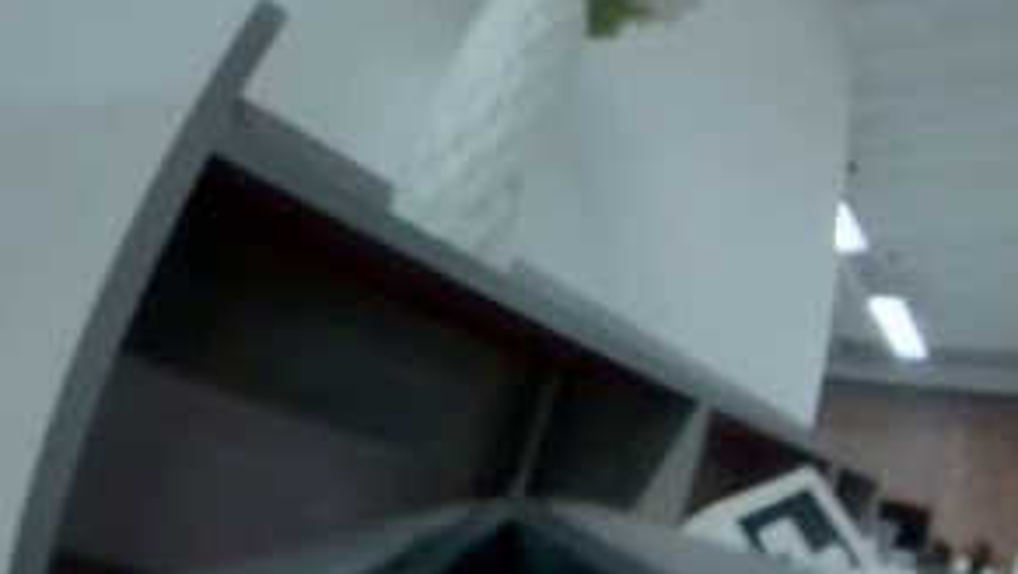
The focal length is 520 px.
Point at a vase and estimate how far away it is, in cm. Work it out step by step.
Pixel: (498, 106)
Edge pixels: (439, 78), (551, 116)
Apparent size = √((551 - 439)² + (116 - 78)²) = 118 px
Actual size ≈ 5.9 cm
Distance from the camera = focal length · actual size / apparent size = 520 · 5.9 / 118 = 26.0 cm
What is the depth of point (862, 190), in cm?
265.1
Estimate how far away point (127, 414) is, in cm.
23.2
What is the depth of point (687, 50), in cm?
56.9
